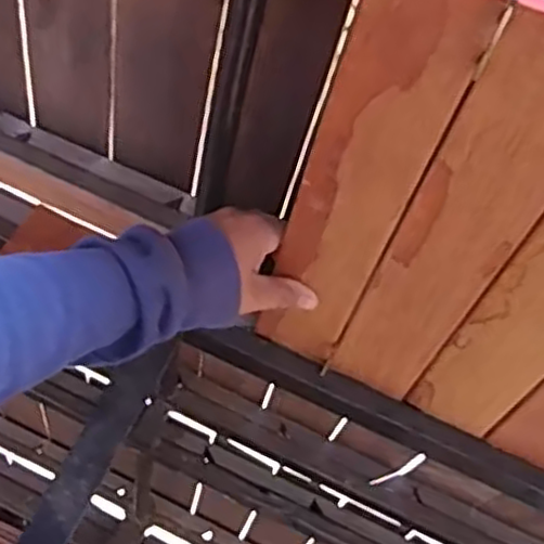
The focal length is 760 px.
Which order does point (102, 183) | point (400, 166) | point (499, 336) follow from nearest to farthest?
point (400, 166)
point (499, 336)
point (102, 183)

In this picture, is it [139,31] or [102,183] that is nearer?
[139,31]

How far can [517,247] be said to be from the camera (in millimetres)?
465

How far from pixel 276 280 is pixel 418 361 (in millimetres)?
124

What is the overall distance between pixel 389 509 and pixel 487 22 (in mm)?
557

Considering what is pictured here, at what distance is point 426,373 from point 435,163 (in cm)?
19.9

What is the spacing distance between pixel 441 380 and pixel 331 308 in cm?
10.2

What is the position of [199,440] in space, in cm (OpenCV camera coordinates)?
(-8.1, 18.8, 82.2)

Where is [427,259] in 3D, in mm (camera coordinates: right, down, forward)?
(97, -6, 498)

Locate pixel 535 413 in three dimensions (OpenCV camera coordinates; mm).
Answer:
(191, 106, 571)

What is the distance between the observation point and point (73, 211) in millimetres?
633

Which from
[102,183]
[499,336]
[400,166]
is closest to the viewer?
[400,166]

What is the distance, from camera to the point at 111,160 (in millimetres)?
646

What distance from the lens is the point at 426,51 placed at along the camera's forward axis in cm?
39.6

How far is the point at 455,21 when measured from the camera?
0.379 m

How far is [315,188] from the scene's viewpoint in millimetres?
492

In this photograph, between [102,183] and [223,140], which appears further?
[102,183]

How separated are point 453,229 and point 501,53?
0.116 meters

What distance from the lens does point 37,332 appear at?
1.376ft

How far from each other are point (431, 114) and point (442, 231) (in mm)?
82

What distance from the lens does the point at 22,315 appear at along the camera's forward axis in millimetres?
409

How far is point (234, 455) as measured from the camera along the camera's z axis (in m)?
0.827
